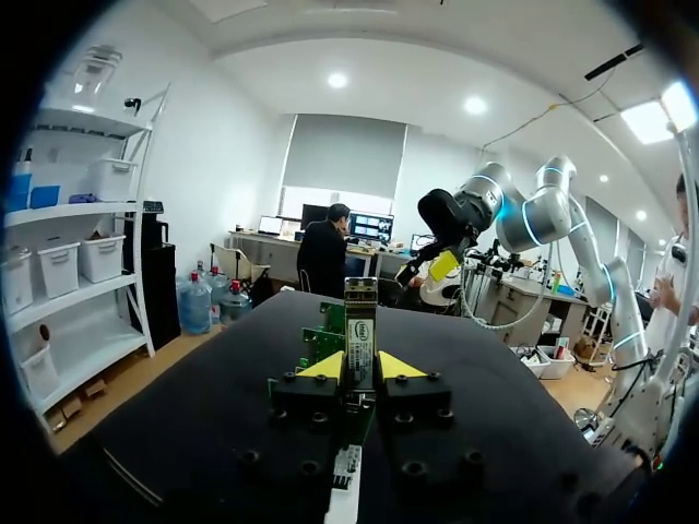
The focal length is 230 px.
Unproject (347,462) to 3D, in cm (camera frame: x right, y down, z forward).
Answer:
(-0.9, 13.8, 11.9)

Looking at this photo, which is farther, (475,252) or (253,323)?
(475,252)

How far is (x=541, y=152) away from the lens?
2.161 meters

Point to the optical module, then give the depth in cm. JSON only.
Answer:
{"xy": [360, 323], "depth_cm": 12.4}

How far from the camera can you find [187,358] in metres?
0.279

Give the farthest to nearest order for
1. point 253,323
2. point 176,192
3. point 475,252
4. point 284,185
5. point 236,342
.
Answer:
point 284,185
point 475,252
point 176,192
point 253,323
point 236,342

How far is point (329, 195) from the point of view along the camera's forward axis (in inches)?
121.73

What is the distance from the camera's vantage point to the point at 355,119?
111.35 inches

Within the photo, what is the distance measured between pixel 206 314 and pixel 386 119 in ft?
10.451

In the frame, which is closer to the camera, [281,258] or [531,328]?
[531,328]

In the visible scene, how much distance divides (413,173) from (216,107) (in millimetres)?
2596

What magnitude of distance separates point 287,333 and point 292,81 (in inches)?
106.65

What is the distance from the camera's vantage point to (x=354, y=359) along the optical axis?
0.121 m

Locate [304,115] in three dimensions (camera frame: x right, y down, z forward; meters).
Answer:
(-0.858, -2.319, 2.883)

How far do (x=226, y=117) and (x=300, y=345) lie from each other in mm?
2626

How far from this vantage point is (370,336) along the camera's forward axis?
4.88 inches

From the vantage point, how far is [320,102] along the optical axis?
240.6cm

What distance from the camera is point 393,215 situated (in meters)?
2.852
